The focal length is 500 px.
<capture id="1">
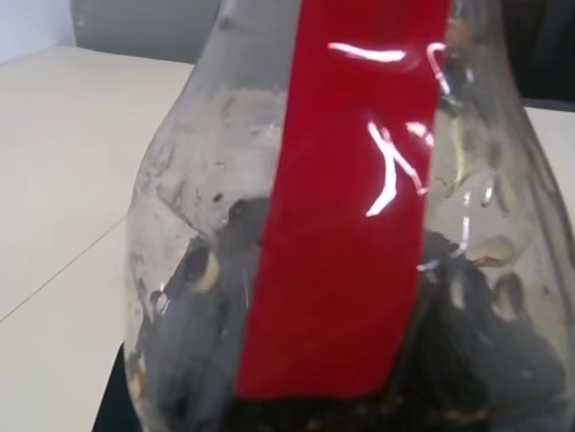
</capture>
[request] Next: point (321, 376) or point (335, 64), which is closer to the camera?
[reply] point (321, 376)
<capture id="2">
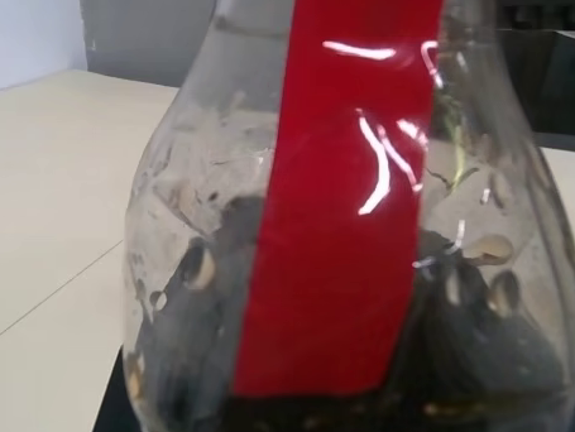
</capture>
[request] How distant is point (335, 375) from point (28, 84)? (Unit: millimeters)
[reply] 819
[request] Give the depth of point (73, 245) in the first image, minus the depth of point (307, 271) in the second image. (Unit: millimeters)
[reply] 257
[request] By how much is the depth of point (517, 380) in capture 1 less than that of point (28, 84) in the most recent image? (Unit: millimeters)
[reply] 668
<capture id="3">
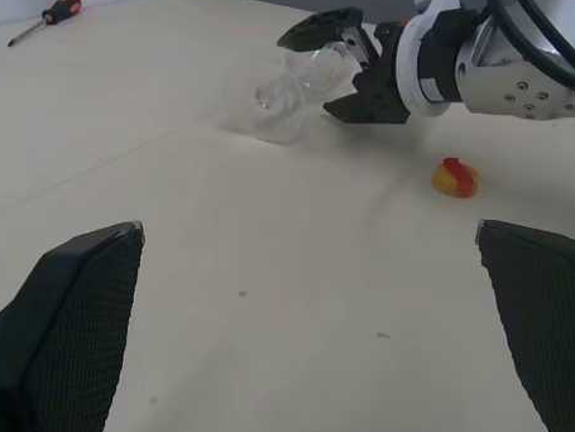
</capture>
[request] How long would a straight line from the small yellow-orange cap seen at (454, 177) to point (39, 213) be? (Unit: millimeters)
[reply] 270
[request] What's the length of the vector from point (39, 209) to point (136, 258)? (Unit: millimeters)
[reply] 240
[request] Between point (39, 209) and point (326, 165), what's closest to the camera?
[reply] point (39, 209)
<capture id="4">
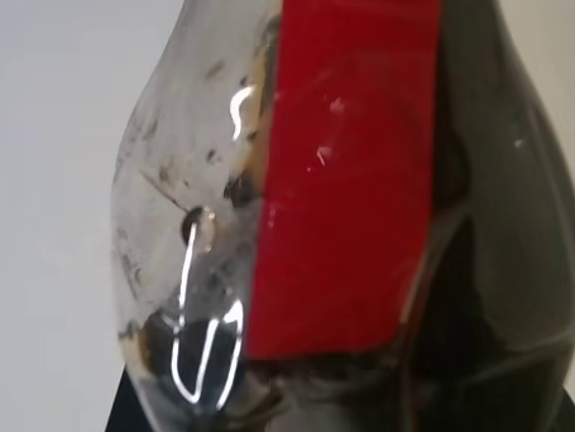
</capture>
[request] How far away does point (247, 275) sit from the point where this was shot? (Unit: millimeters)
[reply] 94
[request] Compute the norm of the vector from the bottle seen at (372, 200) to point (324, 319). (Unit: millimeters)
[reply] 27
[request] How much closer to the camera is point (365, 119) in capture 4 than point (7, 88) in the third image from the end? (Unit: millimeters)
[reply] 604
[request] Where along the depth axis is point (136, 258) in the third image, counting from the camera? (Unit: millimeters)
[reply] 99
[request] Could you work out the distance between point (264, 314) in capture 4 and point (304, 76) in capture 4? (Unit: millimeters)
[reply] 53
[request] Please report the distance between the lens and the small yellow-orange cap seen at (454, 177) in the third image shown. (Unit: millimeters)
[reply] 336
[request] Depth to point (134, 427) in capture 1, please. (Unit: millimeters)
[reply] 70
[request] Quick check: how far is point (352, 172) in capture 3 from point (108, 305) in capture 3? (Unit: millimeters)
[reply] 291
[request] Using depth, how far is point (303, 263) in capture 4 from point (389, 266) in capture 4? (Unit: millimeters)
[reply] 16
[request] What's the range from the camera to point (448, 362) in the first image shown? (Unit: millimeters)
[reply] 67
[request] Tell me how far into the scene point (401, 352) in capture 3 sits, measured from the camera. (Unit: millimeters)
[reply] 230
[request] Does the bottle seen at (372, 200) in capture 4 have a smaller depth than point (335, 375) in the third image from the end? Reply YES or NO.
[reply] NO
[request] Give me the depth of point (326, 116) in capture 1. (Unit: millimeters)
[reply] 87
